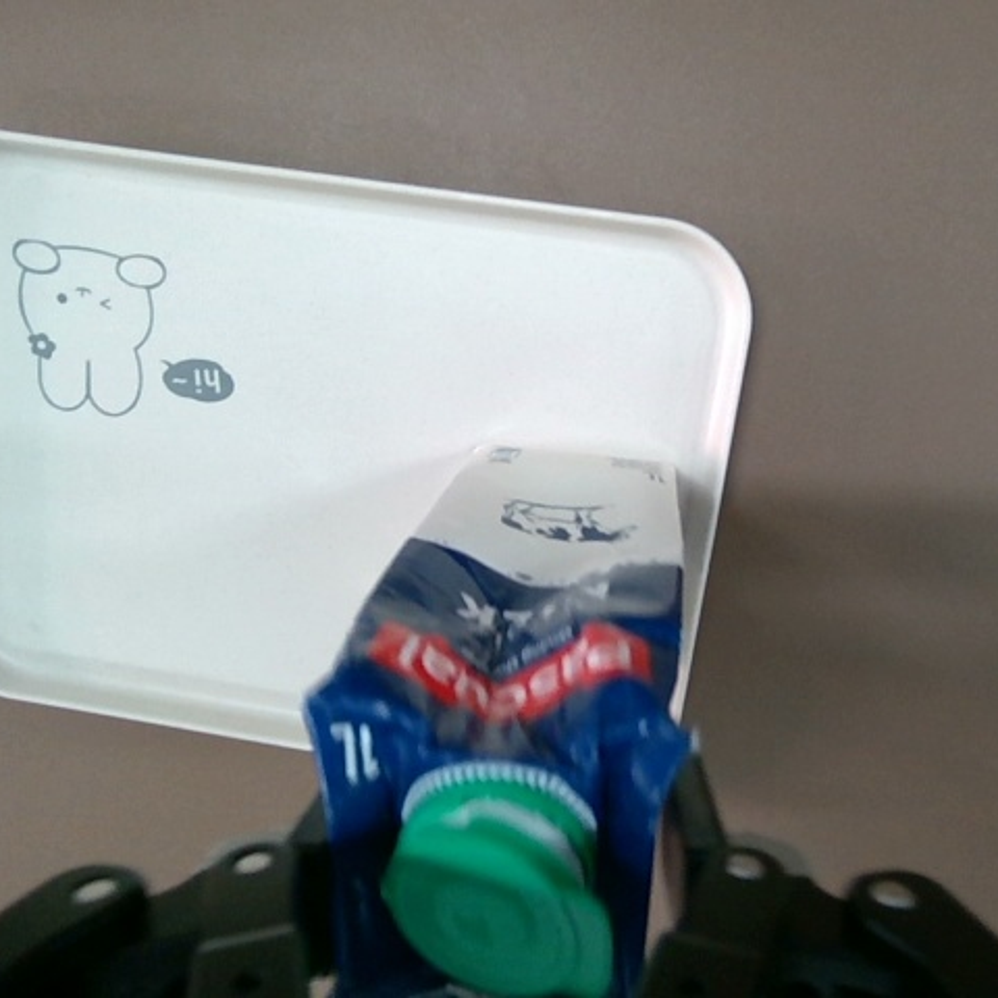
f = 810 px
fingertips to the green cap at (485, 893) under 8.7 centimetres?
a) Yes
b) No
a)
